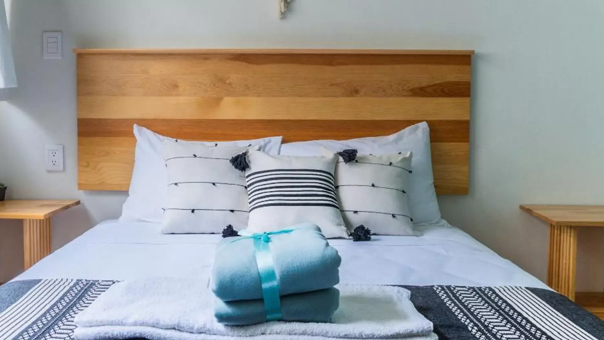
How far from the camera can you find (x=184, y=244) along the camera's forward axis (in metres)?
1.88

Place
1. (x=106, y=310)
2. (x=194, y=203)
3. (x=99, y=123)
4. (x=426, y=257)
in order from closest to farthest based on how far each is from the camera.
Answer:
1. (x=106, y=310)
2. (x=426, y=257)
3. (x=194, y=203)
4. (x=99, y=123)

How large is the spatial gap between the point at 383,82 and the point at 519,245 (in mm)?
936

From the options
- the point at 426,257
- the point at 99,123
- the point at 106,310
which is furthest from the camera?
the point at 99,123

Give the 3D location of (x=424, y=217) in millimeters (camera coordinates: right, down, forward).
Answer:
(473, 182, 2295)

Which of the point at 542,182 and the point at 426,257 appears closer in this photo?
the point at 426,257

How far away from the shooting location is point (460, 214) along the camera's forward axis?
8.48 feet

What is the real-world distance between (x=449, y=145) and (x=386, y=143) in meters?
0.31

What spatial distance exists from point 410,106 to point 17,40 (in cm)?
174

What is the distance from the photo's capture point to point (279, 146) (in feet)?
7.84

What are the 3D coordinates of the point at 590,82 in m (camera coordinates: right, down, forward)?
(1.23, -0.38, 2.55)

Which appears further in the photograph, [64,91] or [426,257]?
[64,91]

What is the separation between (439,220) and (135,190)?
122 cm

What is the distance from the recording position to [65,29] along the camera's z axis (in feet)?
8.06

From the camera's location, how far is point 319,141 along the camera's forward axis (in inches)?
94.3

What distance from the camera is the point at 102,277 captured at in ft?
4.84

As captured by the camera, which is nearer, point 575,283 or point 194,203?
point 194,203

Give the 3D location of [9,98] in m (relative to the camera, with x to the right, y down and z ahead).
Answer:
(-1.27, -0.31, 2.44)

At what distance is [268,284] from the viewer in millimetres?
1049

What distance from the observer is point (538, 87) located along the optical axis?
2543 mm

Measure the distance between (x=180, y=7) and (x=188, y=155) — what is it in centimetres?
72

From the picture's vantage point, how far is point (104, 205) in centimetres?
254

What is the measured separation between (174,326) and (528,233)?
1980 mm
